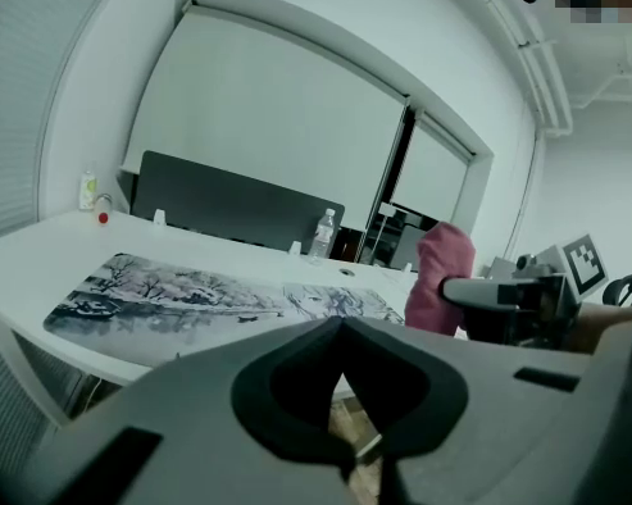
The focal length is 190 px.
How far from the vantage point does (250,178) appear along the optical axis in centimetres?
65.4

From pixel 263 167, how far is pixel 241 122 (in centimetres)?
22.4

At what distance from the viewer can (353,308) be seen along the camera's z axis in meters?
0.55

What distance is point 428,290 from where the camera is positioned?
0.606ft

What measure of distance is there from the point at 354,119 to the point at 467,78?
95.1 centimetres

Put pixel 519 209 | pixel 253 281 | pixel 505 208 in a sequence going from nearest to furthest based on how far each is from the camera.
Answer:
pixel 253 281 → pixel 505 208 → pixel 519 209

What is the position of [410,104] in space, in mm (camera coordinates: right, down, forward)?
(592, -946, 926)

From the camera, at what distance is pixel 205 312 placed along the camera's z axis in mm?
371

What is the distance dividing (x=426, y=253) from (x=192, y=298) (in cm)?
44.5

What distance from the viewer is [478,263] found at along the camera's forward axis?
142.7cm

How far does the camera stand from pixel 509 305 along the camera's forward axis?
0.13 meters

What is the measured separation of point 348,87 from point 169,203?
96.2cm

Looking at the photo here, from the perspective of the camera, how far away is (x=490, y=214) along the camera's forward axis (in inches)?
49.25

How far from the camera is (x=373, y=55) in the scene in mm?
634

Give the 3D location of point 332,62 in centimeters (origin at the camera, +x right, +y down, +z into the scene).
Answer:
(5.2, -93.5, 68.5)

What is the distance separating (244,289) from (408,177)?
45.65 inches

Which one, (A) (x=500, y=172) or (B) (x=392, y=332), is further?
(A) (x=500, y=172)

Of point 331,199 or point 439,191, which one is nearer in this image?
point 331,199

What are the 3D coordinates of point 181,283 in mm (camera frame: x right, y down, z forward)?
(-313, 79, 417)

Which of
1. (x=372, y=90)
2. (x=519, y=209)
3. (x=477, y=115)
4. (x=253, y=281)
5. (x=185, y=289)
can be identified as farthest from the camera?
(x=519, y=209)

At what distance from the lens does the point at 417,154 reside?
1068 mm

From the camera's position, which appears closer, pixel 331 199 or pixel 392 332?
pixel 392 332

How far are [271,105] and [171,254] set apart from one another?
72.3cm
